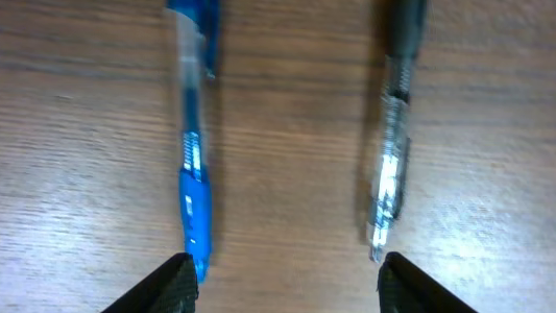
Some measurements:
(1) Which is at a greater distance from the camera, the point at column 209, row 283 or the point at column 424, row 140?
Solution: the point at column 209, row 283
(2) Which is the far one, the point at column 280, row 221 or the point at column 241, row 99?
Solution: the point at column 280, row 221
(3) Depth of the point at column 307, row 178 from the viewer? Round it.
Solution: 14 cm
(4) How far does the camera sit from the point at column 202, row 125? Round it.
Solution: 13 cm
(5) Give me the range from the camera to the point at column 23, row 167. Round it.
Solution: 14 cm
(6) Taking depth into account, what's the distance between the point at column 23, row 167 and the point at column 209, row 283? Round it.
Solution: 9 cm
